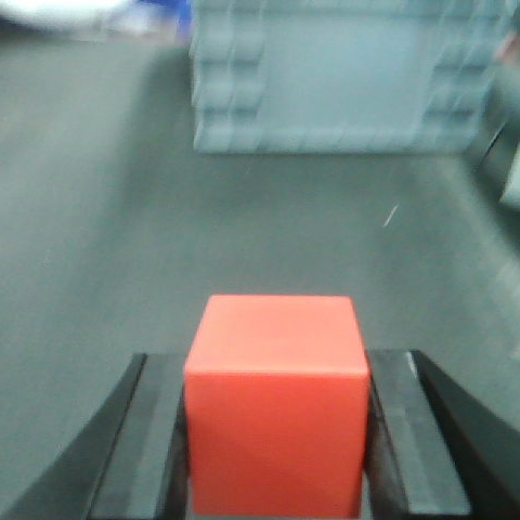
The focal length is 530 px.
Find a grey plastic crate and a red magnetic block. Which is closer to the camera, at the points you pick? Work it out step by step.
Grey plastic crate: pixel (306, 76), depth ≈ 68.9 cm
Red magnetic block: pixel (276, 371), depth ≈ 9.4 cm
Compare the depths: 9.4 < 68.9
Closer to the camera: red magnetic block
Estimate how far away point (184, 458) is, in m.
0.095
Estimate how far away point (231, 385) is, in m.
0.096
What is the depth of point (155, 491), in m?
0.074
